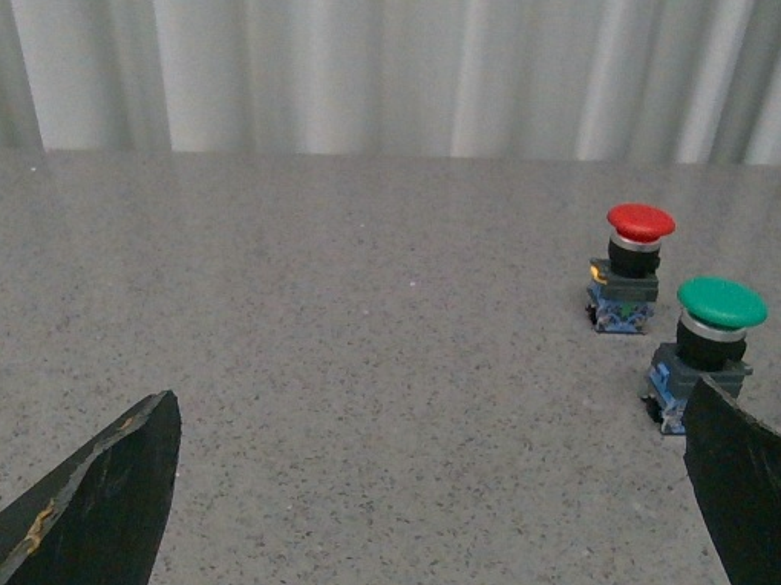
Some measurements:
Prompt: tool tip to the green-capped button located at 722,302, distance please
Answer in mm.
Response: 237 mm

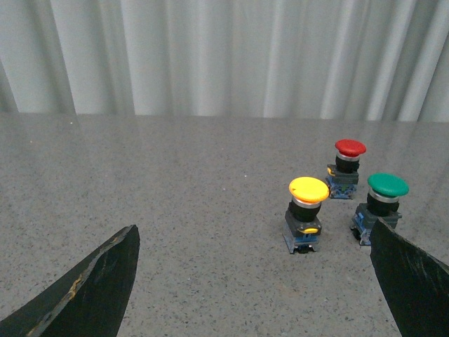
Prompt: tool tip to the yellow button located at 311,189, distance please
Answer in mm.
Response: 185 mm

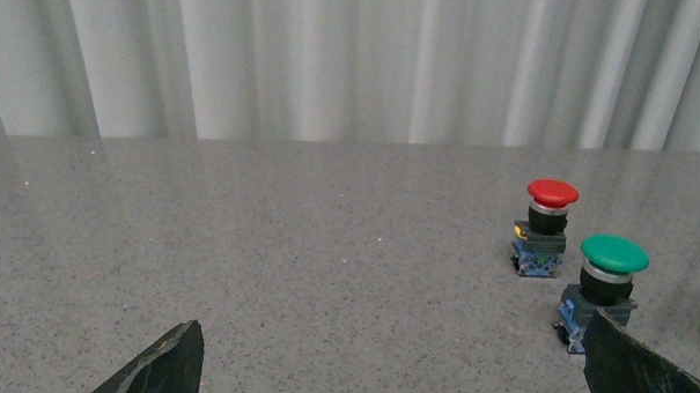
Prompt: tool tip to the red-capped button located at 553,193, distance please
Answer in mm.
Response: 298 mm

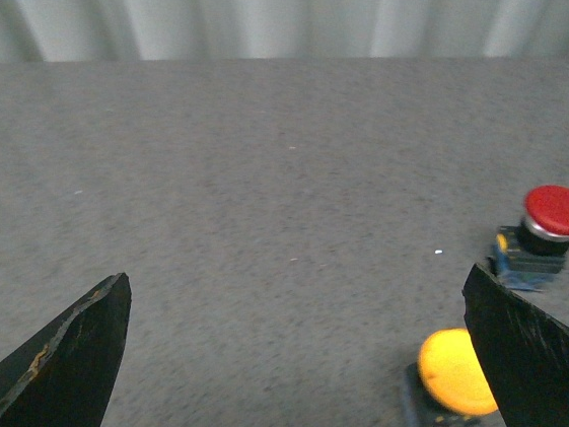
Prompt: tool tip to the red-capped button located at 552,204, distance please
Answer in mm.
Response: 222 mm

